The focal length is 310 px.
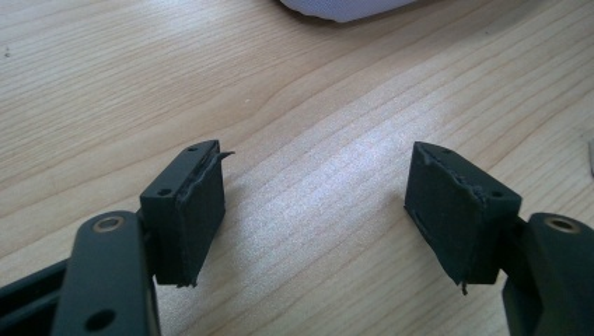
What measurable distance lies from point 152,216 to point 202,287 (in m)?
0.04

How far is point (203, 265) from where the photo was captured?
97 mm

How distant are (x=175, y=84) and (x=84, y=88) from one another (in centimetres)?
3.8

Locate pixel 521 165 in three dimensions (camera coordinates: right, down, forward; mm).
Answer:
(85, -1, 115)

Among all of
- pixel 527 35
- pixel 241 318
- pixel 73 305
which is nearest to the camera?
pixel 73 305

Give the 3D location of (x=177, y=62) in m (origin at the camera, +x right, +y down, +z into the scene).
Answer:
(-0.053, -0.047, 0.134)

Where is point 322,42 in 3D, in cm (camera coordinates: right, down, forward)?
(1.2, -5.9, 14.1)

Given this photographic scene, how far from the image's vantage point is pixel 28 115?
12.0 centimetres

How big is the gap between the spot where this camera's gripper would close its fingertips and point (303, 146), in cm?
1.0

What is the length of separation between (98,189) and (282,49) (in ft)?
0.31

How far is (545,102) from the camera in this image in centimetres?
12.8

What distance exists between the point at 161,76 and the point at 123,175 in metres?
0.05

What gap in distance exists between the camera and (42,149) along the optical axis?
114mm

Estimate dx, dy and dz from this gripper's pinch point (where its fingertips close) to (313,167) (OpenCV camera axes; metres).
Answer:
(0.001, 0.004, 0.005)

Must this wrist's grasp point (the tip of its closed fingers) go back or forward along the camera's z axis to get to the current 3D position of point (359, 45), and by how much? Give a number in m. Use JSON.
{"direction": "forward", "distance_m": 0.033}

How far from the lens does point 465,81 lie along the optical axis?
0.434 feet

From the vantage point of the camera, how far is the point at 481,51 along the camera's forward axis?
5.55 inches

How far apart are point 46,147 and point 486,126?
0.17 metres

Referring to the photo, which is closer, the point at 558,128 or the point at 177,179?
the point at 177,179

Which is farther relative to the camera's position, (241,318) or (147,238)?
(241,318)

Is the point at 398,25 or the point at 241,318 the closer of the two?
the point at 241,318

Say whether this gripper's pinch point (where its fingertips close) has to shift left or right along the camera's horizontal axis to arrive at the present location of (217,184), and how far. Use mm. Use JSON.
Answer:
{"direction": "left", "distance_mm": 27}

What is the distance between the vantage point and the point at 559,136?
4.76 inches

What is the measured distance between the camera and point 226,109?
0.404 feet

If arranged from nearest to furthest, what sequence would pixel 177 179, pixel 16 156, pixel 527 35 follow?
pixel 177 179 < pixel 16 156 < pixel 527 35

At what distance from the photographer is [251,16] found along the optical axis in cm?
14.8

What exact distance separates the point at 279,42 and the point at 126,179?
0.288 feet
